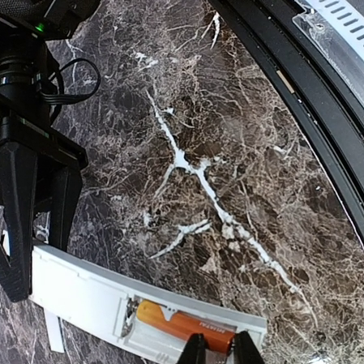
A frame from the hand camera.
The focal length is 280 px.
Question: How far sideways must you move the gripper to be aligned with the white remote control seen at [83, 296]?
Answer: left: 2.4 inches

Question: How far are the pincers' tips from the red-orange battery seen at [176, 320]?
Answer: 0.8 inches

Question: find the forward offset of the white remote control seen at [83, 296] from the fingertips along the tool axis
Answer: 0.8 inches

